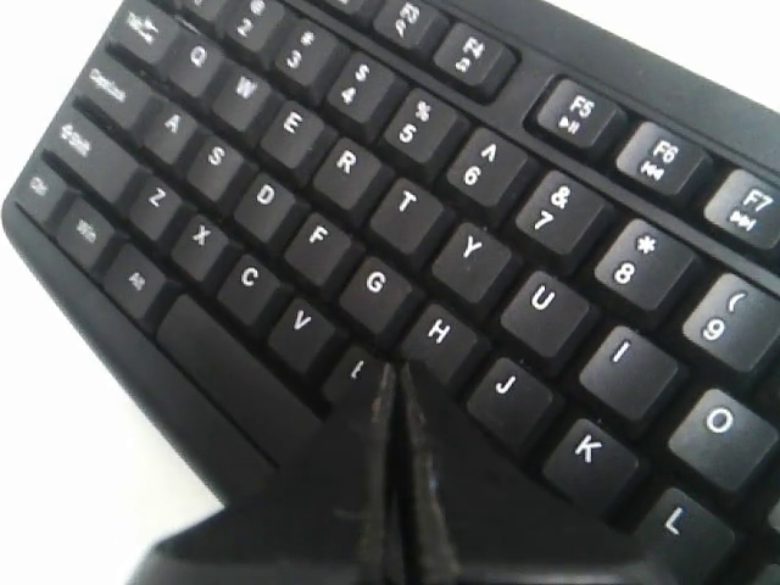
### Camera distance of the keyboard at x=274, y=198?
Depth: 15.2 cm.

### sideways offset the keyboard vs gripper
3.0 cm left, approximately.

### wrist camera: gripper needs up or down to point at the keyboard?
Shift up, then it points at the keyboard.

